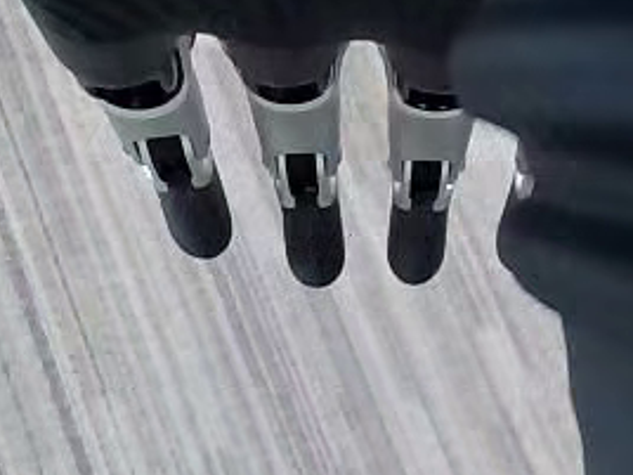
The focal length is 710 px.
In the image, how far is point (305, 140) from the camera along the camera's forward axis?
154 millimetres

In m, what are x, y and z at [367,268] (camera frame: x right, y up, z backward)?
(0.048, -0.029, -0.687)

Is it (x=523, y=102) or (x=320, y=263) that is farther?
(x=320, y=263)

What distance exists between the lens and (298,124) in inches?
5.83

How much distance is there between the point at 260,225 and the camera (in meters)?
0.683

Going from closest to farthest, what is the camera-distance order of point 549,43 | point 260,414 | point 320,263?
1. point 549,43
2. point 320,263
3. point 260,414

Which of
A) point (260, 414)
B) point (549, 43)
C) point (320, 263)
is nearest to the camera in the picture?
point (549, 43)

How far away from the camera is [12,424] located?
56.3 cm

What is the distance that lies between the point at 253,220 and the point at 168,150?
0.536 meters

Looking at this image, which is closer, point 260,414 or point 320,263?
point 320,263

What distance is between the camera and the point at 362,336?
653 millimetres

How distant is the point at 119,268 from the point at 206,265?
69 millimetres

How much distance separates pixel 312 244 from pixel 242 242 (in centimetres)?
49.7

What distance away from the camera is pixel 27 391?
57.7cm

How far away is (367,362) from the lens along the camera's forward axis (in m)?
0.641

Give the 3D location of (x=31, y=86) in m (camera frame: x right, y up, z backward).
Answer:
(-0.235, 0.120, -0.698)

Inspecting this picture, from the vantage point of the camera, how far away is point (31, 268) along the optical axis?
0.622 metres

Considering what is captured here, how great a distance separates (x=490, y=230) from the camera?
29.02 inches

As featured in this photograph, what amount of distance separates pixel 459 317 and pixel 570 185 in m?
0.638

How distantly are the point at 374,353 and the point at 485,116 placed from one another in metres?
0.596

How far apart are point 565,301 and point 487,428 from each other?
2.001ft

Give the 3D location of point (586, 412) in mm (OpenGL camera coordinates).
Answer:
(30, -19, -74)
